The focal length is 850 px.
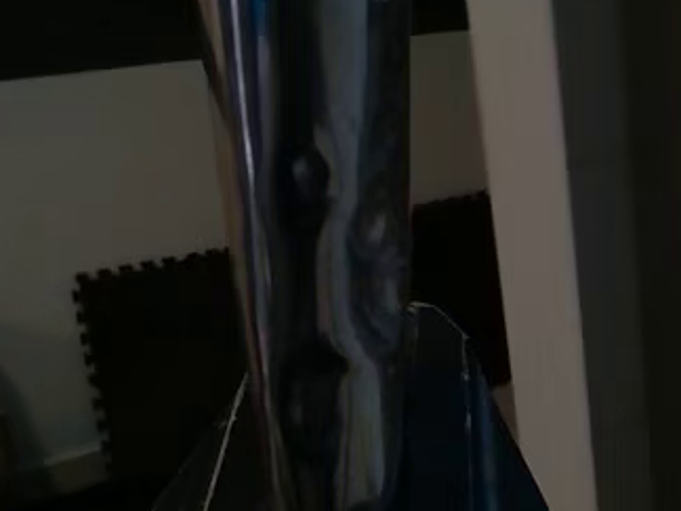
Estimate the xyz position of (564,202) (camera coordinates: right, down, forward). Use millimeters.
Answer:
(211, -50, 780)

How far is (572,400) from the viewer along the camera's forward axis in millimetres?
837

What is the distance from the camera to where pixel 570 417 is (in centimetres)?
84.7

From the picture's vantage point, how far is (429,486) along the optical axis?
0.233 feet

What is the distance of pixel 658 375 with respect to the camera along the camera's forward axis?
0.818m

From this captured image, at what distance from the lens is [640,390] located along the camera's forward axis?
0.837 meters

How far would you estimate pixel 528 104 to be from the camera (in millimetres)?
795

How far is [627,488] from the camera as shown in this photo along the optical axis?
85.2cm

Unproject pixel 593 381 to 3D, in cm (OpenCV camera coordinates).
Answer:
(24.9, 12.4, 81.7)

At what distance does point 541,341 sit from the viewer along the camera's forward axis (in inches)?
34.16

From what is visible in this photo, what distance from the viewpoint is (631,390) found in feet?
2.736

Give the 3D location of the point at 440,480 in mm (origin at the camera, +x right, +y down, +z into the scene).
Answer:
(8, 19, 71)
